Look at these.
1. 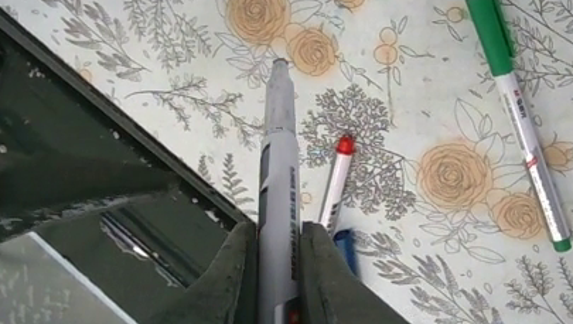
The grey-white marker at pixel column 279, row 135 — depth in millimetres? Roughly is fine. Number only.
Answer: 161
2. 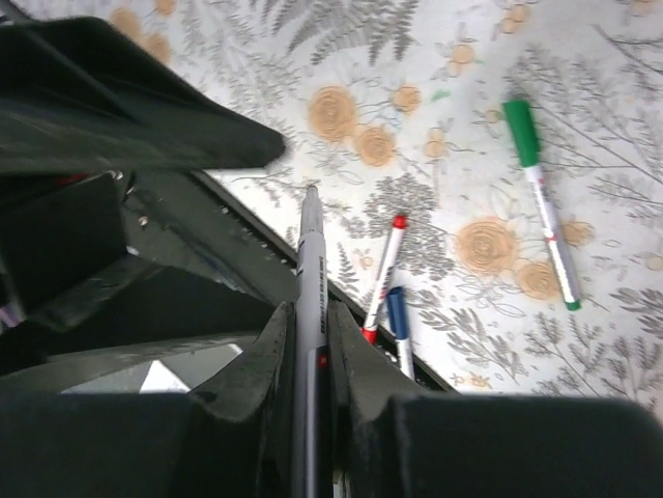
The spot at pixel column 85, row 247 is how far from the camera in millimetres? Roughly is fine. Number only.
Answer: 167
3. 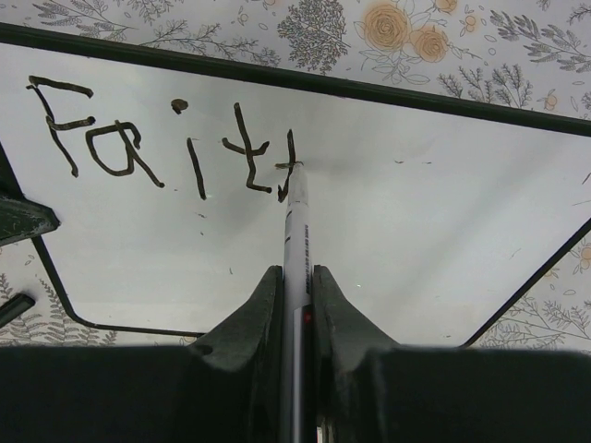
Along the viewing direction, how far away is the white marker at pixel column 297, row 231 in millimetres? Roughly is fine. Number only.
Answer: 148
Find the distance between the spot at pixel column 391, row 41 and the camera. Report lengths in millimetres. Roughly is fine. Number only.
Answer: 333
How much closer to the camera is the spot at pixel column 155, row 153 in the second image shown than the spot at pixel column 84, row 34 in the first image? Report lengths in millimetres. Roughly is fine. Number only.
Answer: 298
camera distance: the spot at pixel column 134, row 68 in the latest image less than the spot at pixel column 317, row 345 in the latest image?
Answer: no
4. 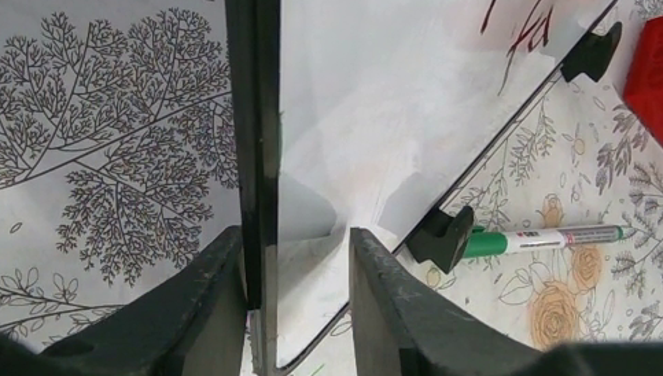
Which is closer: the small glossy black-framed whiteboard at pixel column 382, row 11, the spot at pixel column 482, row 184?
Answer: small glossy black-framed whiteboard at pixel column 382, row 11
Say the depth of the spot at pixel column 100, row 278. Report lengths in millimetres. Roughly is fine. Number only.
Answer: 184
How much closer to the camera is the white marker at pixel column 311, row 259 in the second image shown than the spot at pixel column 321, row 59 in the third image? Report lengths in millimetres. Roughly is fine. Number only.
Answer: 179
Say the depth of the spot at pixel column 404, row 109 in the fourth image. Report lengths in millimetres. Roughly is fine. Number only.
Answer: 140
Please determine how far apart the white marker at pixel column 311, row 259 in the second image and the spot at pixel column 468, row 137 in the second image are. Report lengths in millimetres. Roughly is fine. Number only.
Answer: 192
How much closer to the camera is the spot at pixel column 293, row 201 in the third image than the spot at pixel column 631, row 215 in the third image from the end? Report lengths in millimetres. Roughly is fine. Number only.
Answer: 109
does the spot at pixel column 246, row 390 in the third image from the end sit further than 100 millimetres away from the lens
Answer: no
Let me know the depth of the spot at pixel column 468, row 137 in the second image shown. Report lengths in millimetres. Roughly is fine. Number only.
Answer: 297
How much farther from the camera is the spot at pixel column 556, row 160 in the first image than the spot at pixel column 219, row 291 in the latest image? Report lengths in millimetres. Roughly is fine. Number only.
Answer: 220
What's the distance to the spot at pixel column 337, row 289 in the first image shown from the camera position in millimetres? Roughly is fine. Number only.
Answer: 96
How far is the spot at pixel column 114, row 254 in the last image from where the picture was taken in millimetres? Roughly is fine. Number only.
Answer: 186
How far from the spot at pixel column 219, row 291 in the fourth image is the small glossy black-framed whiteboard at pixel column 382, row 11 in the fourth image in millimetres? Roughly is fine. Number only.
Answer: 55
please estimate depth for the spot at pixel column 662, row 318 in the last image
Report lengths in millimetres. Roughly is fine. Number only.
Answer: 369
